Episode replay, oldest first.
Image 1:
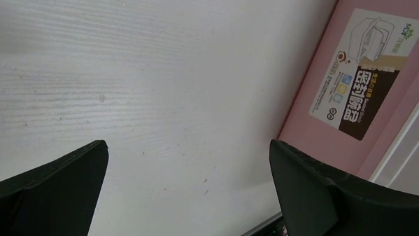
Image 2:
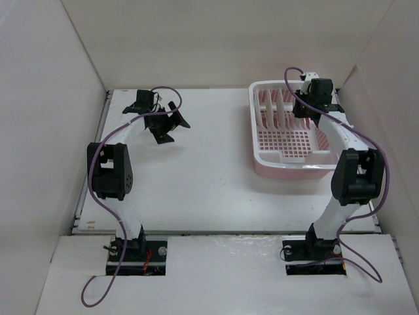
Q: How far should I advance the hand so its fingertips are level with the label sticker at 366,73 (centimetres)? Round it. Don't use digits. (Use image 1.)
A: seventeen centimetres
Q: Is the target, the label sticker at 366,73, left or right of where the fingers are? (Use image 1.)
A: right
